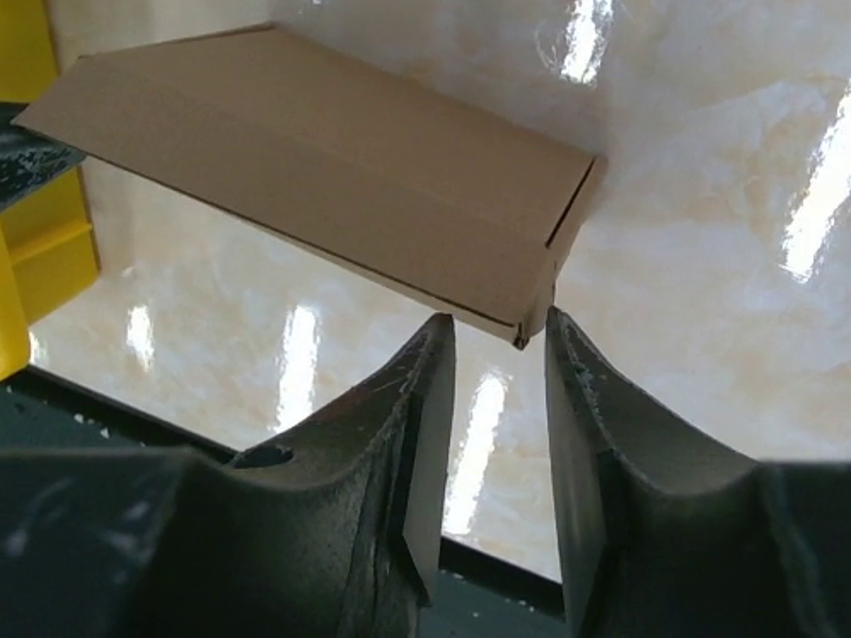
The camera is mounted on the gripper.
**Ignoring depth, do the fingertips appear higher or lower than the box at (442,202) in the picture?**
lower

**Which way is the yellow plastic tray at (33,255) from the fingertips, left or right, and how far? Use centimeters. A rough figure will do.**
left by 18 centimeters

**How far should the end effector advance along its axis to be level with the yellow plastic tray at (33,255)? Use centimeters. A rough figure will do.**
8 centimeters

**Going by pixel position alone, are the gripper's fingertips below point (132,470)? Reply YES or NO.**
NO

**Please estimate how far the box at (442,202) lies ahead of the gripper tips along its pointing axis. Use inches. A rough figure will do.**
1 inch

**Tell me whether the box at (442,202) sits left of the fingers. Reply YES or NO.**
YES

